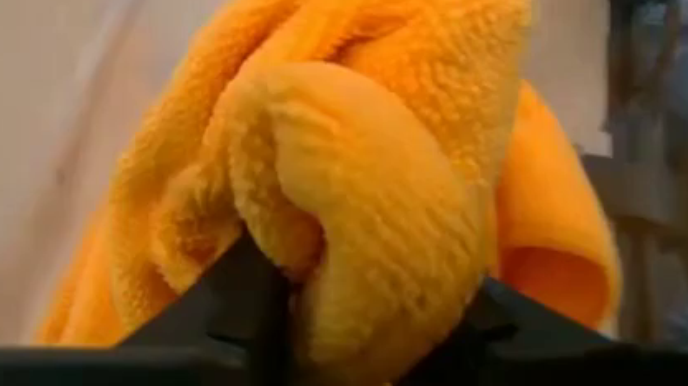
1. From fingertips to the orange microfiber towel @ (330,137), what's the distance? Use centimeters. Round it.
Roughly 5 centimeters
